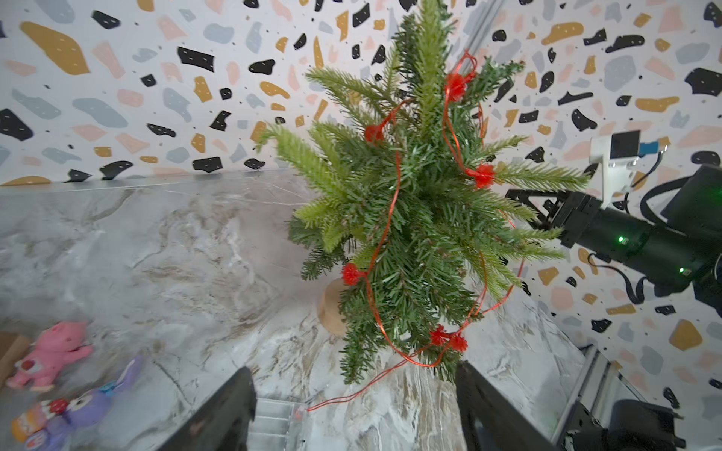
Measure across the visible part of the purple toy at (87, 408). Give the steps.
Actual size ≈ 3.1 cm
Edges: (79, 396), (98, 423)
Size in pixels = √((98 - 79)² + (423 - 396)²) = 33 px
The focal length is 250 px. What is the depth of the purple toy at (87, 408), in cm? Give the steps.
Distance from the camera = focal length · actual size / size in pixels = 250 · 3.1 / 33 = 23.5 cm
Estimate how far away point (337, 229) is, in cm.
19.5
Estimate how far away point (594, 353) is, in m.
0.63
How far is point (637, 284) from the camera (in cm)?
57.5
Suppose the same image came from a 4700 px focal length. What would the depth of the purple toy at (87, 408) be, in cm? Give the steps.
Distance from the camera = focal length · actual size / size in pixels = 4700 · 3.1 / 33 = 441.5 cm
